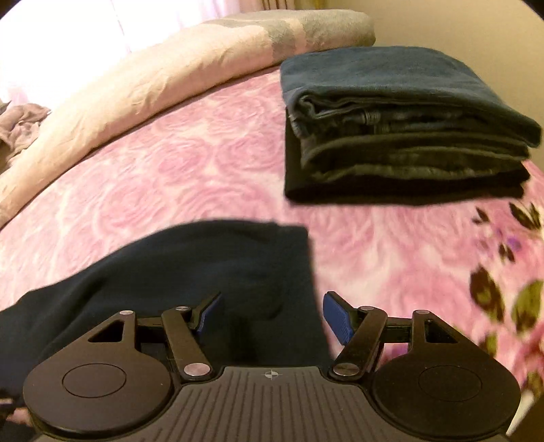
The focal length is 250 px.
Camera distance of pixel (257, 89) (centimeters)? 48.6 cm
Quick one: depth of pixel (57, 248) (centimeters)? 32.8 cm
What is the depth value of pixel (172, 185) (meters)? 0.345 m
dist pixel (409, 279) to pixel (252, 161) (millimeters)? 247 mm
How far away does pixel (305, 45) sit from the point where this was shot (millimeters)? 517 mm
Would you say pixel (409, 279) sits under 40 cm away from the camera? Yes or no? yes
